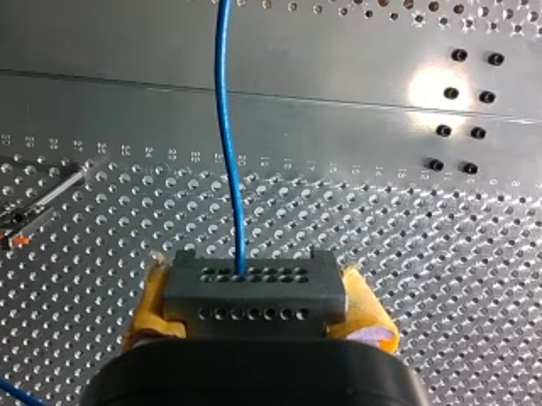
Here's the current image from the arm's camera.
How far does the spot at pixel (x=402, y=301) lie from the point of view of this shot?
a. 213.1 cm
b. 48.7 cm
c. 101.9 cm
b
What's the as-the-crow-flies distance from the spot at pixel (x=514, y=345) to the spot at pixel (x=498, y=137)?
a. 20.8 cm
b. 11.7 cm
a
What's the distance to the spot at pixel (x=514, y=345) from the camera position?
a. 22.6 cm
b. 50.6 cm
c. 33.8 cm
b
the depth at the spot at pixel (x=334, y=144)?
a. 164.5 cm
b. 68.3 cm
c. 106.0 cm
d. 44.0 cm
d
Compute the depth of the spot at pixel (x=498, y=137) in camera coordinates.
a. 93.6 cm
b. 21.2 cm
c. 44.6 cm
c
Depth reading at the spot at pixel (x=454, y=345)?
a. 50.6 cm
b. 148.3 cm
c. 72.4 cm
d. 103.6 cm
a
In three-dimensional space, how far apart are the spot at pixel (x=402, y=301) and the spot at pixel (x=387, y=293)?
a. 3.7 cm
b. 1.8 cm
b
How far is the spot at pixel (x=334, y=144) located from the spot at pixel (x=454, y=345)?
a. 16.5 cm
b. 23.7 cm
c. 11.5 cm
b
